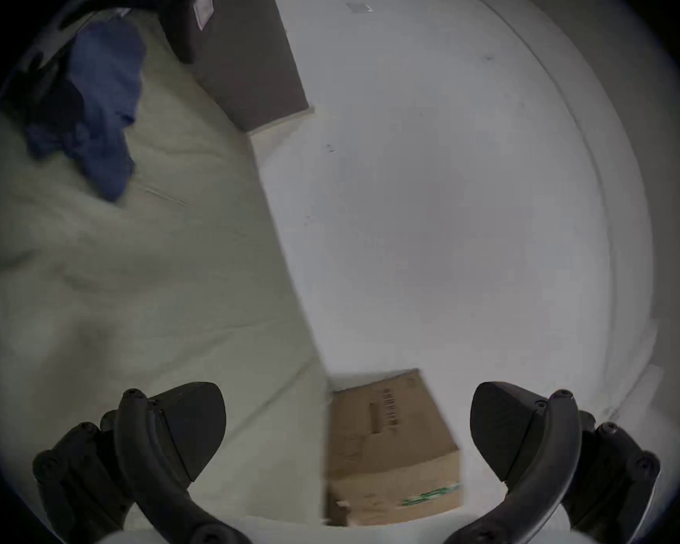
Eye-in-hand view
In this picture, how far from the camera is point x=362, y=146? -> I'd estimate 40.5 inches.
From this vantage point, how far off is point x=371, y=322? -> About 42.5 inches.
Pick the farther one: point x=422, y=425 or point x=266, y=178. -> Point x=266, y=178, I'd say.
Point x=266, y=178 and point x=362, y=146: distance? -> Roughly 20.6 inches.
